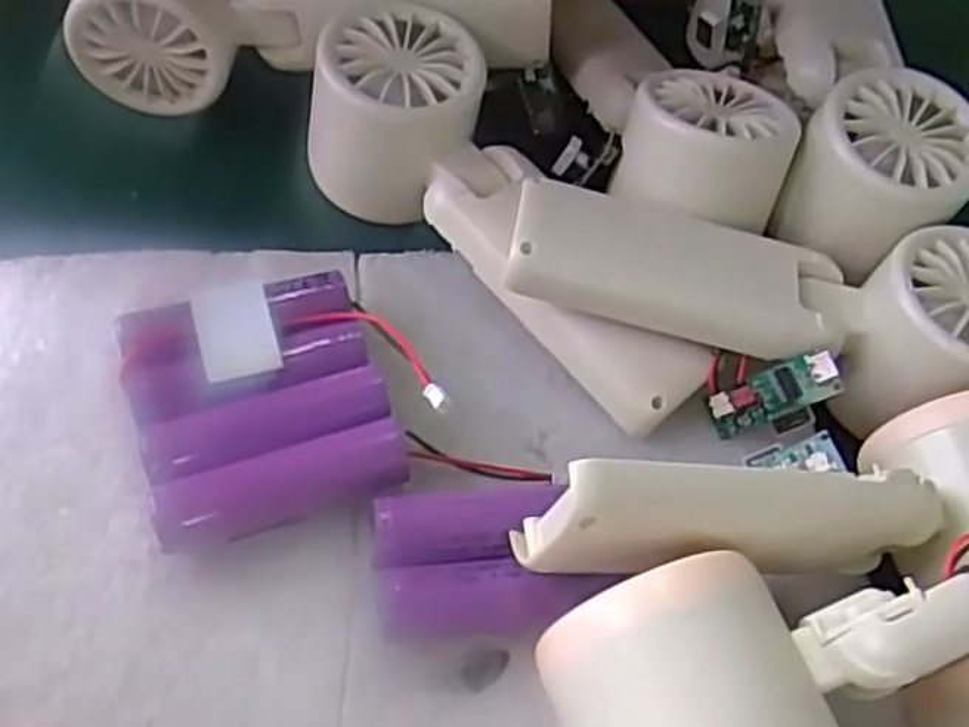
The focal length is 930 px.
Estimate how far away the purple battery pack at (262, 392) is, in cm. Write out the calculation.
Endpoints: (146, 474), (442, 388)
Actual size ≈ 8.5 cm
Size in the image = sqrt((442 - 146)^2 + (474 - 388)^2) = 308 px
Distance from the camera = focal length * actual size / size in the image = 930 * 8.5 / 308 = 25.7 cm
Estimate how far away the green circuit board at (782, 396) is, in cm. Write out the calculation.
Endpoints: (707, 408), (835, 362)
Actual size ≈ 4.1 cm
Size in the image = sqrt((835 - 707)^2 + (408 - 362)^2) = 136 px
Distance from the camera = focal length * actual size / size in the image = 930 * 4.1 / 136 = 28.0 cm
